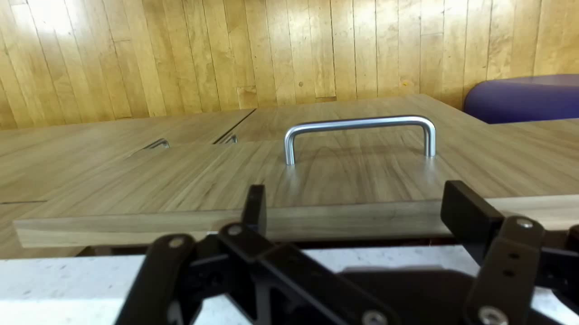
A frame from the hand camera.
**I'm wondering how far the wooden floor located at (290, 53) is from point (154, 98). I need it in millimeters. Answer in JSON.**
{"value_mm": 435}

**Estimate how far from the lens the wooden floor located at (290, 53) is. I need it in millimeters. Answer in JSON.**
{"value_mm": 927}

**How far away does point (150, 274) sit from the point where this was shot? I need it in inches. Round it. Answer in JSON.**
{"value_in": 4}

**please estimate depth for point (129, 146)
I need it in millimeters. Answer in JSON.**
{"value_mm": 610}

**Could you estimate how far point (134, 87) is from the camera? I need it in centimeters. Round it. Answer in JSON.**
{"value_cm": 100}

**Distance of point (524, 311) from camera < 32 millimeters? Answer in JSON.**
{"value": false}

